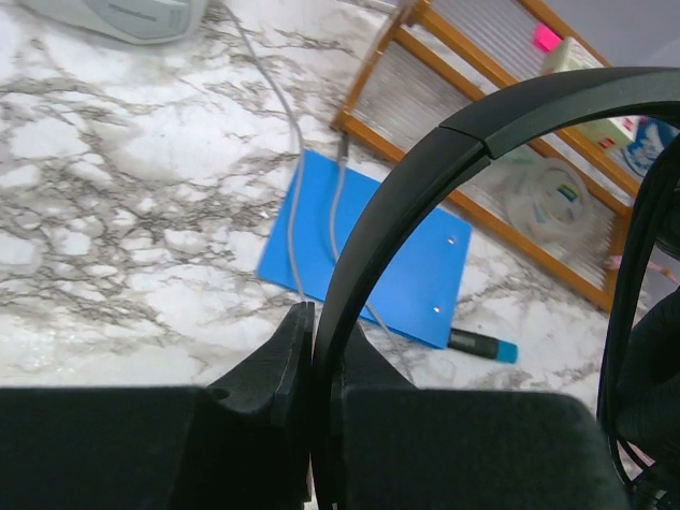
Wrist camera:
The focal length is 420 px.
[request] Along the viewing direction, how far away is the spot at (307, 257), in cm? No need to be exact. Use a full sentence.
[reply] Relative to the camera, the spot at (307, 257) sits at a depth of 44 cm.
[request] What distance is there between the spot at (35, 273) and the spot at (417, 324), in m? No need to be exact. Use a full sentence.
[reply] The spot at (35, 273) and the spot at (417, 324) are 0.36 m apart.
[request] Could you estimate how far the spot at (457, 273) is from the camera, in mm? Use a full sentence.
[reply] Along the camera's viewing axis, the spot at (457, 273) is 502 mm out.
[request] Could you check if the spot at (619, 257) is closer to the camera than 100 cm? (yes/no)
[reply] yes
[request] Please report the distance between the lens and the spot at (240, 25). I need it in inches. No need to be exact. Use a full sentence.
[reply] The distance from the camera to the spot at (240, 25) is 19 in.
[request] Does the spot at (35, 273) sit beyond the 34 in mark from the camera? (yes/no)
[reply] no
